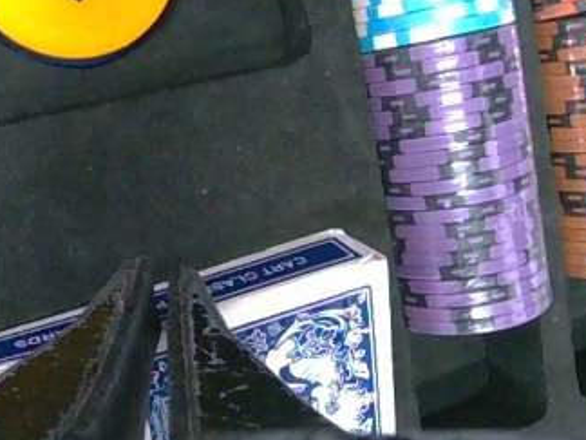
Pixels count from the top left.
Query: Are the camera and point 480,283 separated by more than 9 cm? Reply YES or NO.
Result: YES
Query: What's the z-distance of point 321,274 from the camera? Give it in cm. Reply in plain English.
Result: Along the camera's viewing axis, point 321,274 is 16.3 cm out.
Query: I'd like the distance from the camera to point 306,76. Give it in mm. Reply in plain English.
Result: The distance from the camera to point 306,76 is 176 mm.
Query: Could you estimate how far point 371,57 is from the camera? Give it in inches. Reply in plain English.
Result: In this image, the depth of point 371,57 is roughly 7.1 in.
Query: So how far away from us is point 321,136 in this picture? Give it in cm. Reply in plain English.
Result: The distance between the lens and point 321,136 is 17.9 cm.
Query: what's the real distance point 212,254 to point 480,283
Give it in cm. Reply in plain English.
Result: The vector from point 212,254 to point 480,283 has a length of 6.2 cm.
